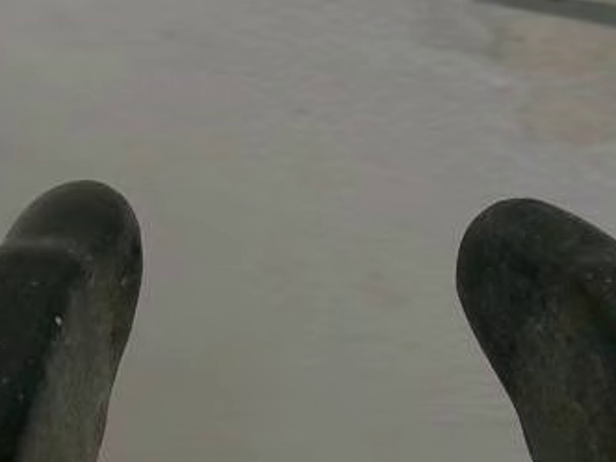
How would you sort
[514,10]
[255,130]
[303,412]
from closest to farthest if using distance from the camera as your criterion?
1. [514,10]
2. [255,130]
3. [303,412]

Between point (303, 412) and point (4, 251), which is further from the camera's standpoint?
point (303, 412)

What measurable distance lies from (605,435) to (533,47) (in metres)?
0.24

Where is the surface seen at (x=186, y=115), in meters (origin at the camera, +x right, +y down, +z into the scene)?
(-0.056, -0.053, 0.342)

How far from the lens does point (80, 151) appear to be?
14.46 inches

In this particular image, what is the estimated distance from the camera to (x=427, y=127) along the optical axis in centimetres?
31.4

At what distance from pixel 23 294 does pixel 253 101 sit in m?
0.27

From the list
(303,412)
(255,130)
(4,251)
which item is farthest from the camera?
(303,412)

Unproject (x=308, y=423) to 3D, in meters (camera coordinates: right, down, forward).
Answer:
(-0.001, 0.103, 0.420)

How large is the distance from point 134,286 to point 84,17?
26.4cm

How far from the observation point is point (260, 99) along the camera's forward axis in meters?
0.33

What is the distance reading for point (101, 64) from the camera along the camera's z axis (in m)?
0.34

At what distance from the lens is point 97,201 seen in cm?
9.4

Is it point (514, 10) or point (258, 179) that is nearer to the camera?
point (514, 10)

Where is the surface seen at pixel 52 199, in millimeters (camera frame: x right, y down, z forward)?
(-33, -4, 96)

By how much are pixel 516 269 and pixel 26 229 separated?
0.06 meters

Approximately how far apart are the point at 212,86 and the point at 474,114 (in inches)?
4.42

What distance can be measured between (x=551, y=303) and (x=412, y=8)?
8.93 inches

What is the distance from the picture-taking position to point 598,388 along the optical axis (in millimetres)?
73

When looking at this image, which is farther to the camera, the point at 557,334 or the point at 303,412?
the point at 303,412

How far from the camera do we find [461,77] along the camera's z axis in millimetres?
300

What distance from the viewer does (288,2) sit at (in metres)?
0.30

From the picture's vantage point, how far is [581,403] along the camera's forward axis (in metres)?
0.08
